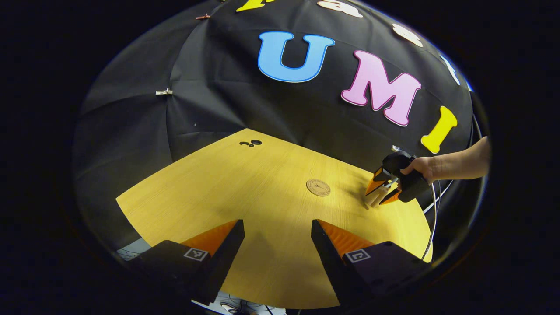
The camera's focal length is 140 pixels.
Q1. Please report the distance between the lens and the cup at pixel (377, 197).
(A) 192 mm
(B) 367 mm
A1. B

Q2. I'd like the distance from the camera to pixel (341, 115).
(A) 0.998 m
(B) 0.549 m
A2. B

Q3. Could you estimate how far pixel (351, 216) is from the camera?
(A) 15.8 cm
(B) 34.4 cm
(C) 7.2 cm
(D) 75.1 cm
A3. B

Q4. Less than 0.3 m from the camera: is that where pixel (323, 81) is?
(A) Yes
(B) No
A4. B

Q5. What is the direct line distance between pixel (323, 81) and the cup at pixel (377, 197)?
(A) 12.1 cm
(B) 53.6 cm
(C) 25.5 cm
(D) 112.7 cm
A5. B

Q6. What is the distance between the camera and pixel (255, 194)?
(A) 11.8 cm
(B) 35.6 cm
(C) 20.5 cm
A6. B

